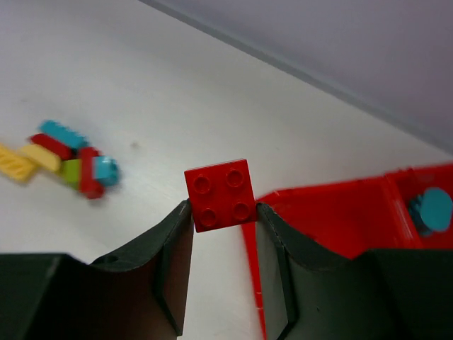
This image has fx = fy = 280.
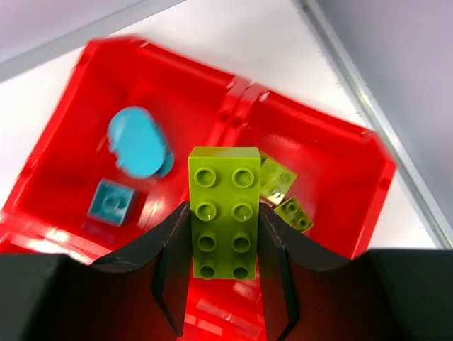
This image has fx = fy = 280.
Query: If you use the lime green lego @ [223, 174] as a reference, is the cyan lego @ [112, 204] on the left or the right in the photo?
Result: Left.
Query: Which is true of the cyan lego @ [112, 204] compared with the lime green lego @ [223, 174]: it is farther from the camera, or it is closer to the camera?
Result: Farther.
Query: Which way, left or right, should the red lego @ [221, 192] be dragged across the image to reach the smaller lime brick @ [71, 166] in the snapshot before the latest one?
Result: Left.
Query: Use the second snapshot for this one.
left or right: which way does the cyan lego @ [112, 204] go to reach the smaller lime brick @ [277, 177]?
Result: Right.
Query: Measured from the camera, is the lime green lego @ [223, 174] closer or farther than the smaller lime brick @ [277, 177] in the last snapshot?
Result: Closer.
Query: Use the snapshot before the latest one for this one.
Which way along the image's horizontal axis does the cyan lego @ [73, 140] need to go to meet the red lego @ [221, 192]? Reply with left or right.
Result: Right.
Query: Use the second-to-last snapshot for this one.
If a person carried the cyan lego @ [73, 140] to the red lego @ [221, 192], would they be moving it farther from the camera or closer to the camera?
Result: Closer.
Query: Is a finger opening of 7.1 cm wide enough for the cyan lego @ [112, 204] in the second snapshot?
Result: Yes.
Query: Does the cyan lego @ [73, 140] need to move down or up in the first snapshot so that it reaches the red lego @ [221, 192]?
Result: Down.
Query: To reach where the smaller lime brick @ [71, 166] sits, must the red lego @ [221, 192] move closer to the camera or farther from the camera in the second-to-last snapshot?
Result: Farther.
